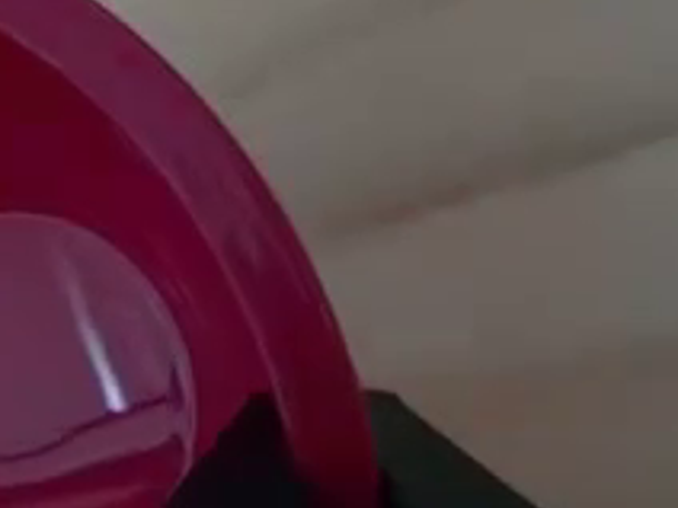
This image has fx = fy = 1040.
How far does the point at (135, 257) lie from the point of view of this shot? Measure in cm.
I'd say 11.7 centimeters.

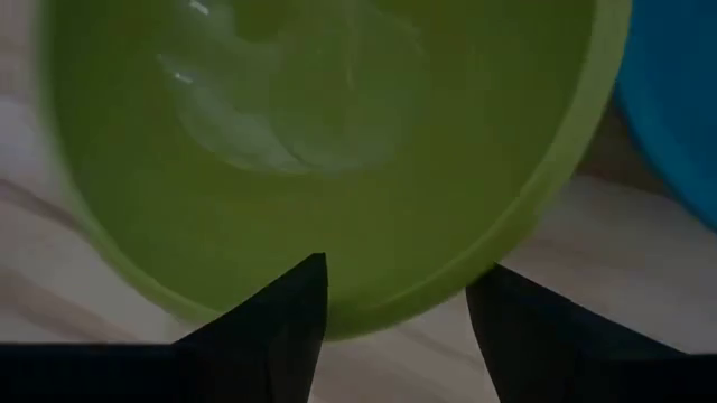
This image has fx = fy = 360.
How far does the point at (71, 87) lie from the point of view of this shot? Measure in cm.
I'd say 14.8 centimeters.

